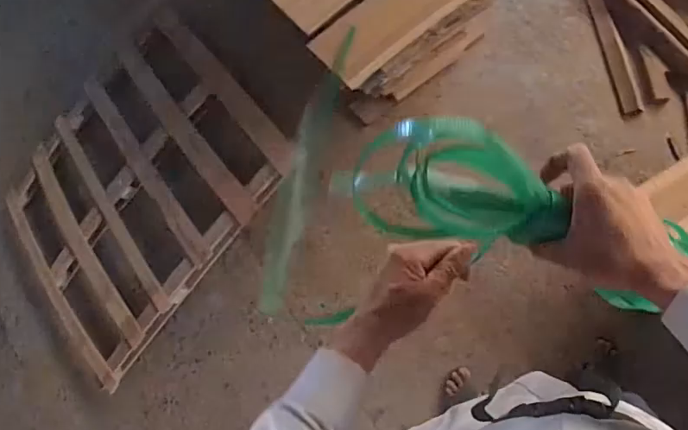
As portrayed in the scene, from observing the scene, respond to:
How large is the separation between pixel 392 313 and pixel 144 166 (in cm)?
157.6

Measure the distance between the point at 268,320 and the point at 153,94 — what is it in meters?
0.98

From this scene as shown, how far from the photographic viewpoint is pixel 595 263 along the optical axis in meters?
0.39

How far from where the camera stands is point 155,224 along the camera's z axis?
5.762ft

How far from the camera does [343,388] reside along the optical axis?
0.47m

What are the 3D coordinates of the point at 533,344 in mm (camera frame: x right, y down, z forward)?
(529, 362, 1388)

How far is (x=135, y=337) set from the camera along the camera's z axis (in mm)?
1686

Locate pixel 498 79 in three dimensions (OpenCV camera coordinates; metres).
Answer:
(0.464, -0.442, 1.607)

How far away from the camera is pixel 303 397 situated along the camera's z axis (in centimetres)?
46.3

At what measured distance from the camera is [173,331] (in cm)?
166.1

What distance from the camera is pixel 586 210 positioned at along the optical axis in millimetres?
399

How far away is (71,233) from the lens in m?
1.88

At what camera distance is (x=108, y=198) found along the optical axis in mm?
1862

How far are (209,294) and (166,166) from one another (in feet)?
1.61

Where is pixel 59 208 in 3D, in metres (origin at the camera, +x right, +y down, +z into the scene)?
(-1.174, -0.090, 1.939)
